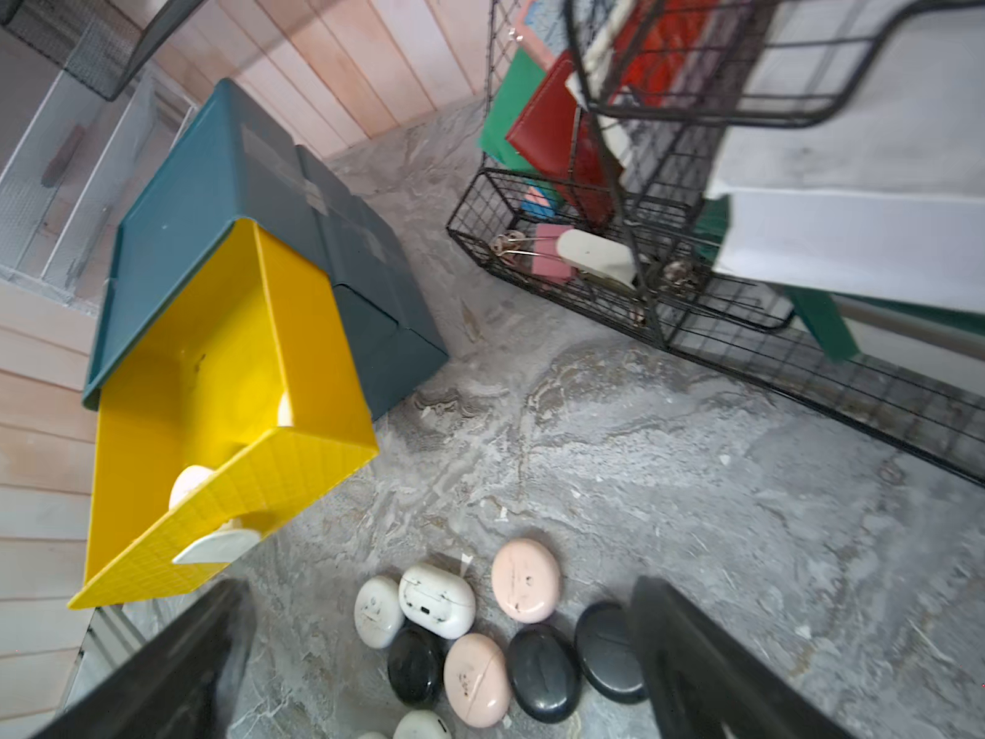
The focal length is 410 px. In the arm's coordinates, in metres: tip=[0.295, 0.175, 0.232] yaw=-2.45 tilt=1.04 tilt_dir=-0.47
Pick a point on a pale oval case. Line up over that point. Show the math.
Pale oval case: pixel (475, 681)
Going straight down, the gripper lands at: (647, 586)
Offset right in the image ≈ -0.118 m
Offset up in the image ≈ -0.057 m
Image right, in the arm's axes = (cos(yaw), sin(yaw)) = (cos(-2.45), sin(-2.45)) = (-0.770, -0.638)
Image up, in the arm's axes = (-sin(yaw), cos(yaw)) = (0.638, -0.770)
Move = offset right * image right + offset up * image up = -0.118 * (-0.770, -0.638) + (-0.057) * (0.638, -0.770) = (0.054, 0.119) m
Target = tip + move = (0.295, 0.175) + (0.054, 0.119) = (0.349, 0.294) m
Length of the move = sqrt(0.054^2 + 0.119^2) = 0.131 m
Lined up already (within 0.02 m)? 0.131 >= 0.02, so no
